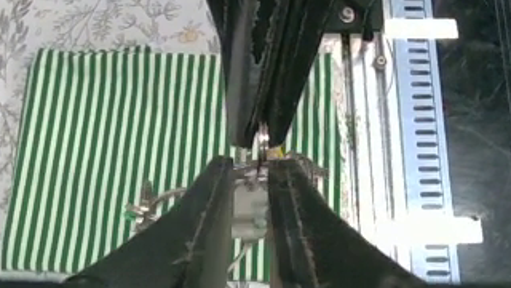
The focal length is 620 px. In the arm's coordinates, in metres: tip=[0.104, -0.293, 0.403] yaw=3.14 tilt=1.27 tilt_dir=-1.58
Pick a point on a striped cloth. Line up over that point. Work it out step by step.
Striped cloth: pixel (117, 122)
Going straight down, the gripper lands at: (245, 170)
Gap right in the picture ≈ -0.105 m
Gap up in the picture ≈ 0.143 m
Picture right, in the arm's axes = (cos(yaw), sin(yaw)) = (cos(3.14), sin(3.14)) = (-1.000, 0.002)
Picture up, in the arm's axes = (-sin(yaw), cos(yaw)) = (-0.002, -1.000)
Move = gap right × picture right + gap up × picture up = -0.105 × (-1.000, 0.002) + 0.143 × (-0.002, -1.000) = (0.105, -0.143) m
New position = tip + move = (0.104, -0.293) + (0.105, -0.143) = (0.209, -0.436) m
Length of the move = √(0.105² + (-0.143)²) = 0.177 m
Already lined up (within 0.02 m)? 0.177 ≥ 0.02, so no
